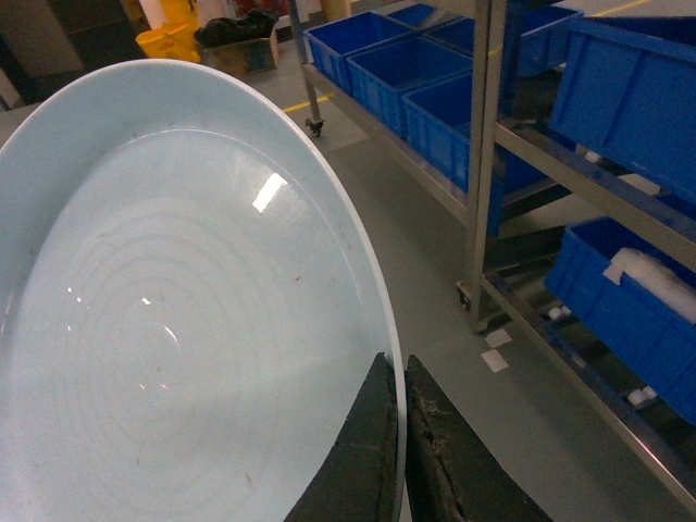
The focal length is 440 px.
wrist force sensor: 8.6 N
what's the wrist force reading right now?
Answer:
The wrist force sensor reads 8.6 N.
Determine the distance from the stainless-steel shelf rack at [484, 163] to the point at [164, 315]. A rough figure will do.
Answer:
roughly 35 inches
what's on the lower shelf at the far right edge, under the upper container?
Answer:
a blue plastic bin with something white in it
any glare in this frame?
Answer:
yes, small bright reflections on the white surface
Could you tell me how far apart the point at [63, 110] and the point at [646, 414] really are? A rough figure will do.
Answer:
roughly 50 inches
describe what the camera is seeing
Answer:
A large, smooth white rounded object fills the left side next to dark gripper fingers, with metal racks of blue bins on a grey floor behind.
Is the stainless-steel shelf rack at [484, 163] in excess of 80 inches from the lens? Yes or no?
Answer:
no
